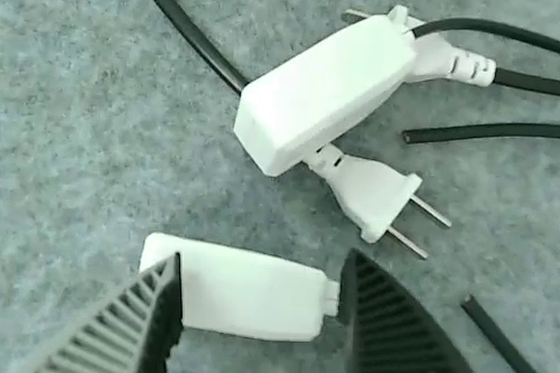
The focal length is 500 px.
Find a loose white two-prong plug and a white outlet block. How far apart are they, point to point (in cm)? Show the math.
Loose white two-prong plug: pixel (376, 197), depth ≈ 15.5 cm
White outlet block: pixel (242, 298), depth ≈ 13.0 cm
Difference in the image plane ≈ 4.9 cm
Depth difference = 15.5 - 13.0 = 2.5 cm
Distance = √(difference in the image plane² + depth difference²) = √(4.9² + 2.5²) = 5.5 cm
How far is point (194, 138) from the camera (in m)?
0.163
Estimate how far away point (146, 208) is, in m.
0.158
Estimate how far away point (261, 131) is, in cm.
13.6
